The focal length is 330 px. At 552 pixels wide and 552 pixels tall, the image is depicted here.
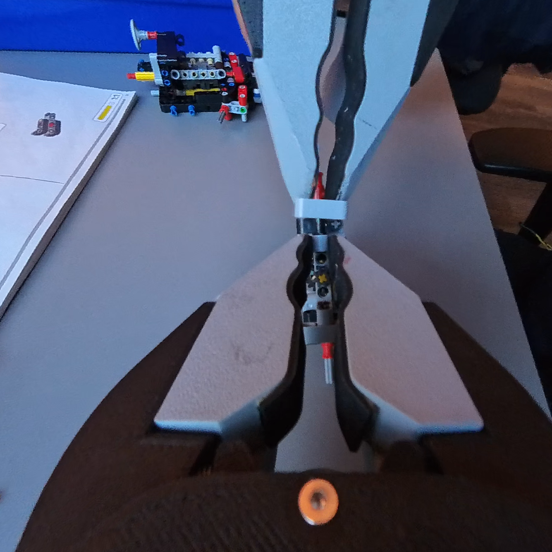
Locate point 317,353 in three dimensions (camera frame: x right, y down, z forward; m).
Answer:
(0.028, 0.048, 0.205)

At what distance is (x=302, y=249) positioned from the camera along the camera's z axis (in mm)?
119

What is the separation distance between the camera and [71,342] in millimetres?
206

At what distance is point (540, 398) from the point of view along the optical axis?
0.623ft

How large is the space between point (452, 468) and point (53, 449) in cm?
18.7

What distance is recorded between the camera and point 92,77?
35.7 cm

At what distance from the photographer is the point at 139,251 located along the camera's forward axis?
243 mm

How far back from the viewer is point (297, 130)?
12.7 cm

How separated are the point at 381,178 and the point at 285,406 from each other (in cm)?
27.5

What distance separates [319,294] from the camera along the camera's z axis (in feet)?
0.465

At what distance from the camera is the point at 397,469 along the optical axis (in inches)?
2.17

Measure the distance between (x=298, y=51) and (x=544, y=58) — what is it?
323mm

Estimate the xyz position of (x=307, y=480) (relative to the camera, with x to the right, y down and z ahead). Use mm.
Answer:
(6, 32, 53)

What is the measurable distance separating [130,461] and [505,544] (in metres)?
0.060

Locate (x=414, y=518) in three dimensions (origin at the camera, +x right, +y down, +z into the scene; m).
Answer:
(0.020, 0.035, 0.046)

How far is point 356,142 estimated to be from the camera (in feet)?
0.427
